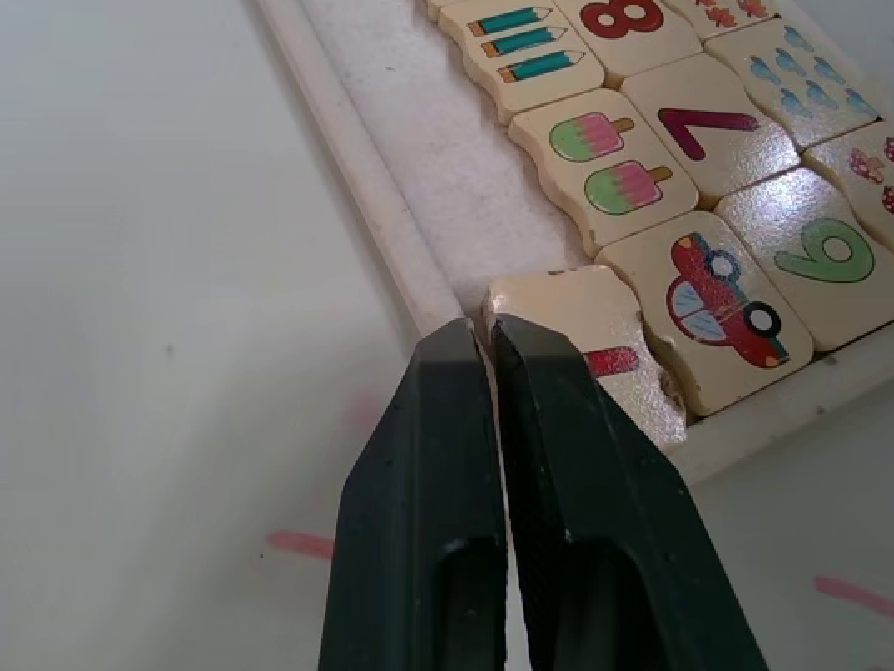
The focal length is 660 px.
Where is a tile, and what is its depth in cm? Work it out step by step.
Location: (725, 330)
Opposite edges: (660, 226), (759, 388)
Size in the image = √((759 - 660)² + (388 - 226)²) = 190 px
Real size ≈ 3.5 cm
Distance = focal length × real size / size in the image = 660 × 3.5 / 190 = 12.2 cm
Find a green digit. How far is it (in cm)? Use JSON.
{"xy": [824, 263], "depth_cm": 12.9}
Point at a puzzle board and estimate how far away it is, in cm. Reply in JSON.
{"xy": [425, 154], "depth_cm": 13.9}
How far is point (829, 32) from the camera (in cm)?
17.0
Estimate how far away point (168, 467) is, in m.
0.108
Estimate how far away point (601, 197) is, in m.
0.132
